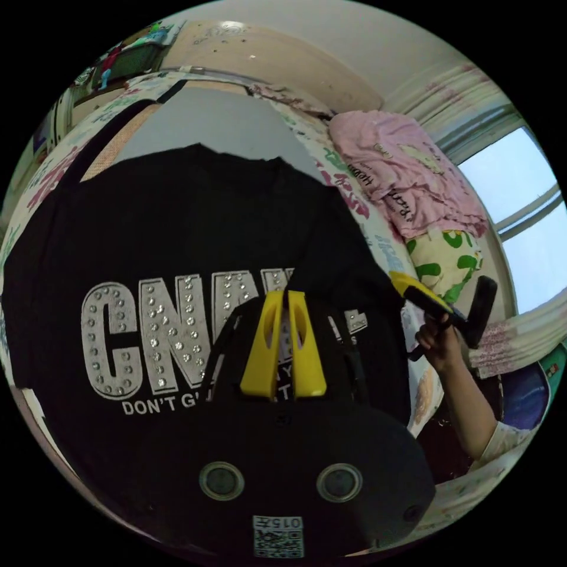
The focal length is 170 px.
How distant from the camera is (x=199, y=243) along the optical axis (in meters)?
0.176

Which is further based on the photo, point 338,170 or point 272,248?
point 338,170

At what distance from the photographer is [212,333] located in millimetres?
157

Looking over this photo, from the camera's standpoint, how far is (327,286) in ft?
0.820

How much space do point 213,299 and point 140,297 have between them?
79 millimetres

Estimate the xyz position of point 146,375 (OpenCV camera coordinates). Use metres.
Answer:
(-0.131, 0.081, 0.110)

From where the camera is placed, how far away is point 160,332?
130 millimetres

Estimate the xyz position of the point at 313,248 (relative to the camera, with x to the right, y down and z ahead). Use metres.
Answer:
(0.045, -0.066, 0.262)

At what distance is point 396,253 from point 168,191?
64.5 cm

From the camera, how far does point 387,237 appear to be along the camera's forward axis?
1.659 feet

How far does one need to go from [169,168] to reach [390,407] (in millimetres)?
599

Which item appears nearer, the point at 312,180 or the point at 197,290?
the point at 197,290

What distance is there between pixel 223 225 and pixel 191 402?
207mm

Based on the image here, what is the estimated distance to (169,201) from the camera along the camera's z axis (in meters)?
0.168

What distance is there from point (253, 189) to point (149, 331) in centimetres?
24.9

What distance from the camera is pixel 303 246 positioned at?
0.833 feet

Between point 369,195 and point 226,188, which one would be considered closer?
point 226,188

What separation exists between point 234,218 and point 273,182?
12.7 centimetres

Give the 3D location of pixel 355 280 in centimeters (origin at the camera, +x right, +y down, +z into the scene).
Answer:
(12.1, -1.5, 27.5)

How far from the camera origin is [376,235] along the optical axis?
451 millimetres

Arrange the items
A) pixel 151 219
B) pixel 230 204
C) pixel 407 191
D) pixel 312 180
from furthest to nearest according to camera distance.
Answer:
pixel 407 191 → pixel 312 180 → pixel 230 204 → pixel 151 219

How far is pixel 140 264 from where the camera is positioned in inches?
5.32

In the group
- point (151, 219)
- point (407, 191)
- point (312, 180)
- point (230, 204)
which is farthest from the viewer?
point (407, 191)
